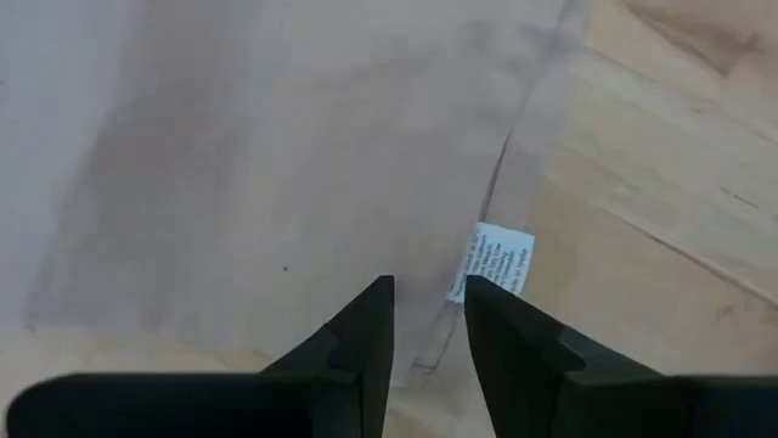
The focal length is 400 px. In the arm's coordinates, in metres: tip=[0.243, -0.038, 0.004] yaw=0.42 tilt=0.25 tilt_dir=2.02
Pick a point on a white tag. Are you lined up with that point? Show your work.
White tag: at (492, 262)
Spot straight below the gripper: (424, 275)
Gap right in the image ≈ 0.021 m
Gap up in the image ≈ 0.004 m
Image right, in the arm's axes = (cos(yaw), sin(yaw)) = (cos(0.42), sin(0.42)) = (0.913, 0.408)
Image up, in the arm's axes = (-sin(yaw), cos(yaw)) = (-0.408, 0.913)
Move = gap right * image right + gap up * image up = 0.021 * (0.913, 0.408) + 0.004 * (-0.408, 0.913) = (0.018, 0.012) m
Goal = tip + move = (0.243, -0.038) + (0.018, 0.012) = (0.261, -0.026) m
Length of the move = sqrt(0.018^2 + 0.012^2) = 0.022 m
Lined up (within 0.02 m)? 0.022 >= 0.02, so no
